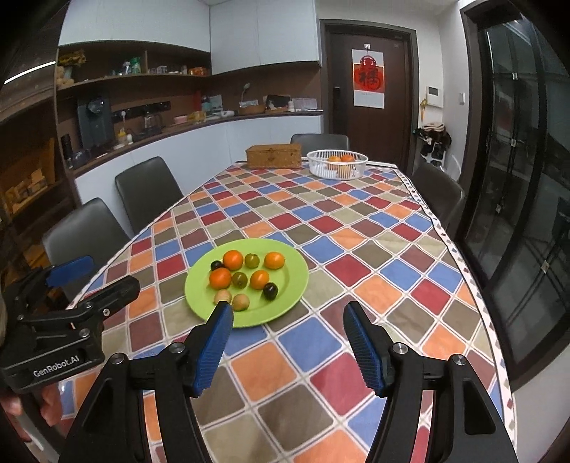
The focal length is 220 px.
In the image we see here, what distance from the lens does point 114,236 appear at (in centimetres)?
72.3

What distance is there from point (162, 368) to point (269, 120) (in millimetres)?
2063

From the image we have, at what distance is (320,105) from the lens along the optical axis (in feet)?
5.851

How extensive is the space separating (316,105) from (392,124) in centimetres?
84.7

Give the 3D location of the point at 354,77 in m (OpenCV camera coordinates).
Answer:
(0.678, -1.724, 1.692)

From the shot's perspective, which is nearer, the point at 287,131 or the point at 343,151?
the point at 343,151

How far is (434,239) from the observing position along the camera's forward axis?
18.36 inches

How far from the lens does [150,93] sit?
122.8 centimetres

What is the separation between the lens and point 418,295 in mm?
331

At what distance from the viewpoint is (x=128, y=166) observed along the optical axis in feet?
2.956

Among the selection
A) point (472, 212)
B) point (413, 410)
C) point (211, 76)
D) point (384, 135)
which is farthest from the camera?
point (384, 135)

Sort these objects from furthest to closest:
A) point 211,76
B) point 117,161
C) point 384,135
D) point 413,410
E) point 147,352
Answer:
point 384,135, point 211,76, point 117,161, point 147,352, point 413,410

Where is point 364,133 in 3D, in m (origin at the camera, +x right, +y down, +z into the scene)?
(0.814, -1.200, 2.032)

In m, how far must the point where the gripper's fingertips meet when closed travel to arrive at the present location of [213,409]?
0.200

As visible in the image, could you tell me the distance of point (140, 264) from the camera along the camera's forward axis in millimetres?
439

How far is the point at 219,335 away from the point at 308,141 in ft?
4.319

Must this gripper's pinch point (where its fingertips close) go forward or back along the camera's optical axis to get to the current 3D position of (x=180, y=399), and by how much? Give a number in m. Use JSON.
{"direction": "back", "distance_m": 0.077}

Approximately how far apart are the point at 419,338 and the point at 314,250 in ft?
0.879

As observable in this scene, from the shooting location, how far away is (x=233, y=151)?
1.982m

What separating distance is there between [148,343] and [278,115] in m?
1.956

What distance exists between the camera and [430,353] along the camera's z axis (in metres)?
0.239

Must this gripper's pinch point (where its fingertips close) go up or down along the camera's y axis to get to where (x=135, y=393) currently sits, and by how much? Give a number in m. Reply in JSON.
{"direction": "down", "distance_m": 0.022}

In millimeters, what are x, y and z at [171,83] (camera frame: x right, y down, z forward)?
(-1076, -1499, 1403)

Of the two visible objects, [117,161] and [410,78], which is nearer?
[117,161]

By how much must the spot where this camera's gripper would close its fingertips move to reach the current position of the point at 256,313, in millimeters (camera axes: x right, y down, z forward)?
(-48, 63, 184)

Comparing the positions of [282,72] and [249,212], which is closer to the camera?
[249,212]

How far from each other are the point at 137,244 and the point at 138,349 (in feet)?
1.174
